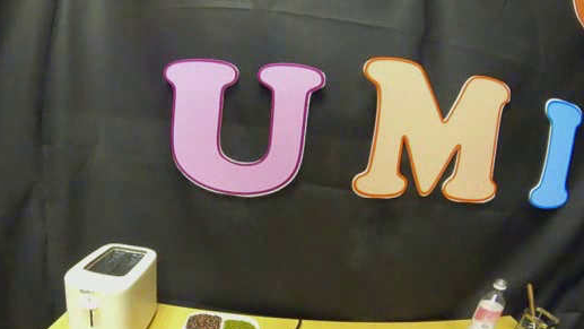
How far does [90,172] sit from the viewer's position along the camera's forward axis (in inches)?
26.93

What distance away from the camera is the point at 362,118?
0.689 m

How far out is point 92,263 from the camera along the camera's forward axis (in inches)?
21.65

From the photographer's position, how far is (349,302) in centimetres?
73.4

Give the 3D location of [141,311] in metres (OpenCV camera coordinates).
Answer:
(-0.265, 0.304, 0.563)

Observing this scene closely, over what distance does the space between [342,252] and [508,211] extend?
16.15 inches

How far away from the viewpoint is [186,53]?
676 mm

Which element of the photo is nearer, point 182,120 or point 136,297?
point 136,297

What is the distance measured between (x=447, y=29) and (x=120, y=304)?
2.837 ft

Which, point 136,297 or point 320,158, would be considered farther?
point 320,158

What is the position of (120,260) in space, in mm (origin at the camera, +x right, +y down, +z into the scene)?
(-314, 201, 590)

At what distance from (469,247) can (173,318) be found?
0.671 m

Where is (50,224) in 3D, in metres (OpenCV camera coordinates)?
(-0.550, 0.149, 0.683)

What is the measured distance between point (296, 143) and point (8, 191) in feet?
2.029

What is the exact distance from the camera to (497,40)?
2.245ft

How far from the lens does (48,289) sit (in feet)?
2.201

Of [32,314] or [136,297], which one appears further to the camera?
[32,314]

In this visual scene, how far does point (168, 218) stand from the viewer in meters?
0.701

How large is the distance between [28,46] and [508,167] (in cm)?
110.5

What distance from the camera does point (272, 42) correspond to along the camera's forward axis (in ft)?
2.224

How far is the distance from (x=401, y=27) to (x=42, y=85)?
2.616ft
